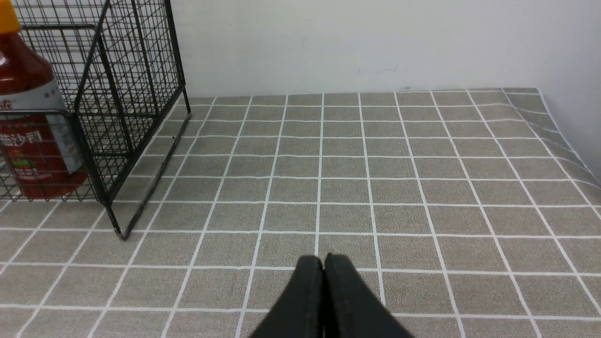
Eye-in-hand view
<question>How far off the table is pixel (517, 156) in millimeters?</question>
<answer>0 millimetres</answer>
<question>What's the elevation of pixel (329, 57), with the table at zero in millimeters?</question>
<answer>48 millimetres</answer>
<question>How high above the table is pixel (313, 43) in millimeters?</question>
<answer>67 millimetres</answer>
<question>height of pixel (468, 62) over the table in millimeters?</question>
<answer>37 millimetres</answer>
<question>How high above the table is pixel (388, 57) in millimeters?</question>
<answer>46 millimetres</answer>
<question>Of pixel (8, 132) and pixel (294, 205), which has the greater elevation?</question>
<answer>pixel (8, 132)</answer>
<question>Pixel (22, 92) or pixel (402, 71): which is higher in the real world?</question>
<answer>pixel (22, 92)</answer>
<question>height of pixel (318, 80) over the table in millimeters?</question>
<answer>16 millimetres</answer>
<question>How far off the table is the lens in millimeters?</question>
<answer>244 millimetres</answer>
